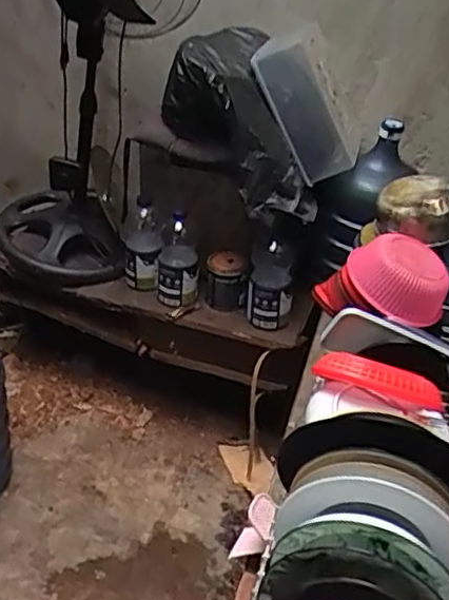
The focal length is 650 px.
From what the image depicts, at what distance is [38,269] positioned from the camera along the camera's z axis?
181.6 cm

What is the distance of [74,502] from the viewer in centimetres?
169.6

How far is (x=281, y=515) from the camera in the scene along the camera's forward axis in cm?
85.4

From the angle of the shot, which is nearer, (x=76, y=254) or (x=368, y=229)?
(x=368, y=229)

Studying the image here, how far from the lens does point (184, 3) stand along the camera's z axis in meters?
1.473

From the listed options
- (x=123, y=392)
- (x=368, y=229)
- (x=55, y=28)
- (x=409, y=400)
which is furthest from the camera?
(x=123, y=392)

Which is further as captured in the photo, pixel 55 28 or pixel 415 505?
pixel 55 28

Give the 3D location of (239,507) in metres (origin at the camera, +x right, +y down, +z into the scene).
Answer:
(0.038, 0.536, 1.736)

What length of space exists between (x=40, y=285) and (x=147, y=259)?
33.5 cm

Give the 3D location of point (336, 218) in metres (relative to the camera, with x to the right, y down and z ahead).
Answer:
(0.278, -0.202, 1.620)

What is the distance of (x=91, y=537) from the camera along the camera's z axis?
162.7 centimetres

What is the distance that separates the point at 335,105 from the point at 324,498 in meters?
0.986

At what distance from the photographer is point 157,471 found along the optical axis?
5.943ft

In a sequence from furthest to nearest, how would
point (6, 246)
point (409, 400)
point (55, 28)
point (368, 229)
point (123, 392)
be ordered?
1. point (123, 392)
2. point (6, 246)
3. point (55, 28)
4. point (368, 229)
5. point (409, 400)

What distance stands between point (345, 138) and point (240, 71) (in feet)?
1.009

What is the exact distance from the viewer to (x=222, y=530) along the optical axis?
66.13 inches

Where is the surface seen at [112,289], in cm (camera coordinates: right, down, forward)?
(-31.1, -2.9, 179.8)

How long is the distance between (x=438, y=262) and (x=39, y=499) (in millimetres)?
1152

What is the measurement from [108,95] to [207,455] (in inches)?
40.80

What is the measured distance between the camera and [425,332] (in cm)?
117.0

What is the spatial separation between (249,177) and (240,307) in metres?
0.374

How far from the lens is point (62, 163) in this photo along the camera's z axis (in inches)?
67.46

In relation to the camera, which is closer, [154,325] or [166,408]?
[154,325]
